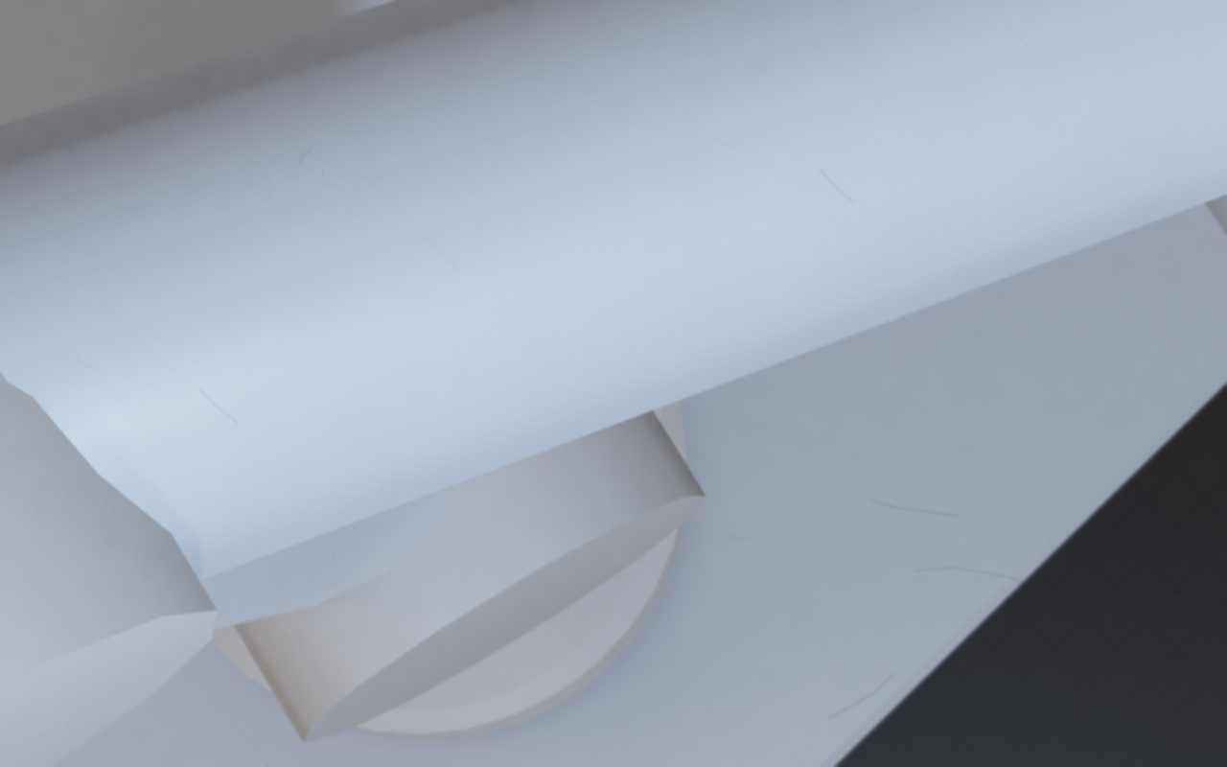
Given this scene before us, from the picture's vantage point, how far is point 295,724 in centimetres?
57.2

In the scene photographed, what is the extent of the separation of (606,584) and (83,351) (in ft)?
0.896

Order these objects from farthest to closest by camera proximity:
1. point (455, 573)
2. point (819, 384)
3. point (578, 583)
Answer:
point (819, 384) → point (578, 583) → point (455, 573)

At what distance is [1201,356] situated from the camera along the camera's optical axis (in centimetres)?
68.9

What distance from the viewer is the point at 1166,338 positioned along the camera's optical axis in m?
0.690

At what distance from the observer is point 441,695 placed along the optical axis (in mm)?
649

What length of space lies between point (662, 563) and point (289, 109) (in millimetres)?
261

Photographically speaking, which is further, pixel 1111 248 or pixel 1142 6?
pixel 1111 248

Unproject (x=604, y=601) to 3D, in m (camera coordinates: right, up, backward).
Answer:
(-0.002, -0.042, -0.651)

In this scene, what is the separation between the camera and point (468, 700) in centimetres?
64.9

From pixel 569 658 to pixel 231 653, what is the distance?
6.6 centimetres

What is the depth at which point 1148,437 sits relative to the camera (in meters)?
0.687

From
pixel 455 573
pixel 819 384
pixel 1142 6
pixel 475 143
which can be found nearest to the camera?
pixel 475 143

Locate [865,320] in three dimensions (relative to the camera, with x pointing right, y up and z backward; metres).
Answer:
(0.033, 0.008, -0.446)

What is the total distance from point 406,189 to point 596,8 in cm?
3.8

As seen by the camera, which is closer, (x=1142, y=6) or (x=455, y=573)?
(x=1142, y=6)

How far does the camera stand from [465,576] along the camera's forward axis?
1.768 ft

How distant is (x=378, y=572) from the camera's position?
0.538 meters

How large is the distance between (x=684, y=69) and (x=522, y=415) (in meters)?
0.048

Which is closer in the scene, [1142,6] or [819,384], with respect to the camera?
[1142,6]

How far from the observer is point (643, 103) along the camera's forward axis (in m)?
0.416

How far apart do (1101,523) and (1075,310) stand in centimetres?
73.4

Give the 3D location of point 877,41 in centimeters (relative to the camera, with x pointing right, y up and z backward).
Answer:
(3.4, 4.3, -42.8)
